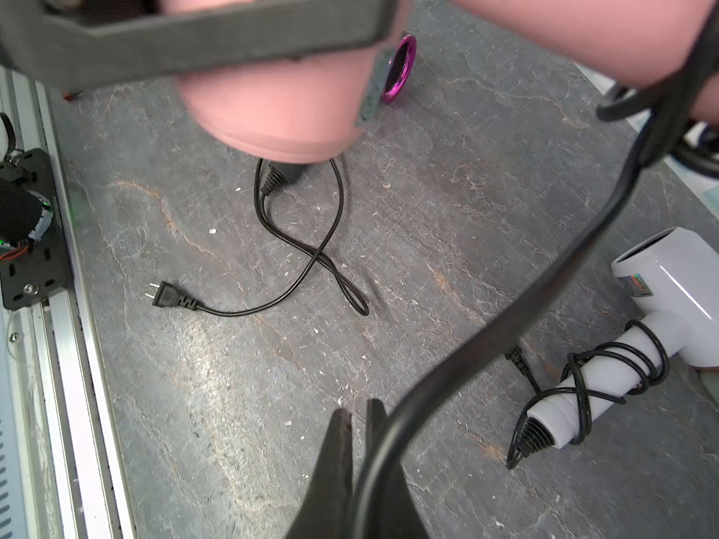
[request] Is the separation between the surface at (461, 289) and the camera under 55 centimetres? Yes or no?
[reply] yes
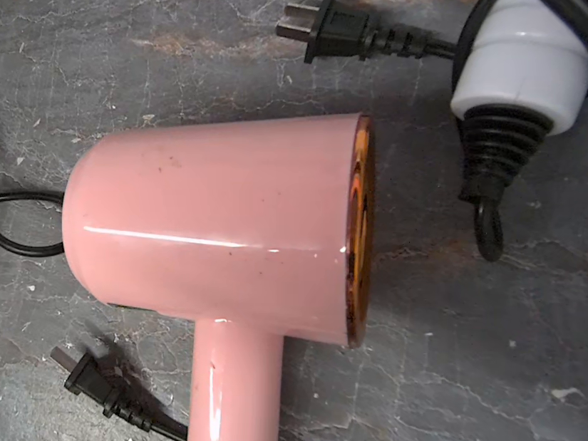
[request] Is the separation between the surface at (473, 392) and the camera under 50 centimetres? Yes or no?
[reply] yes
